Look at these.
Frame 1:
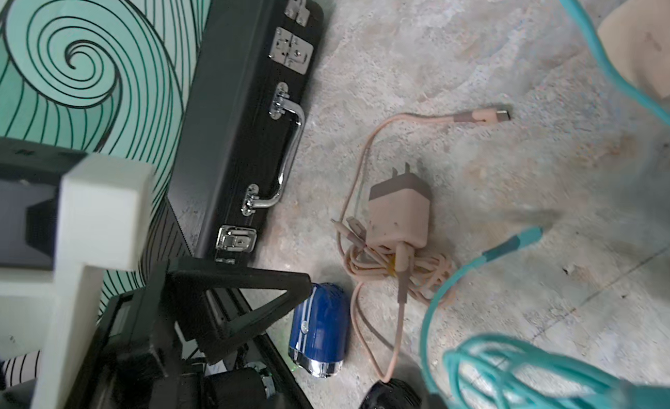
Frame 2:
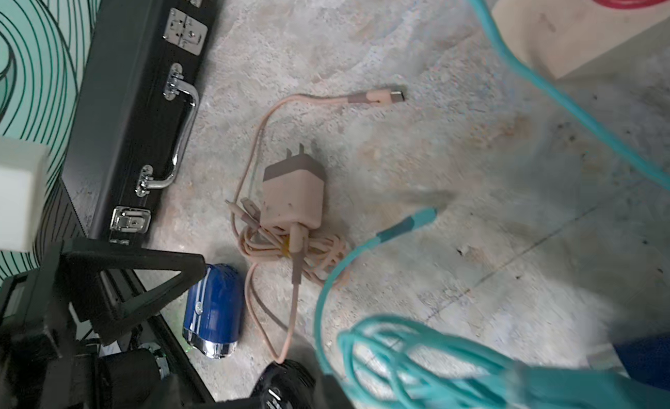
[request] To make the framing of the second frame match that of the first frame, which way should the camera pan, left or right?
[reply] left
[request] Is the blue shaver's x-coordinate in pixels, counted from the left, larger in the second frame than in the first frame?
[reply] no
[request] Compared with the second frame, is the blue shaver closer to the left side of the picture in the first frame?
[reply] no
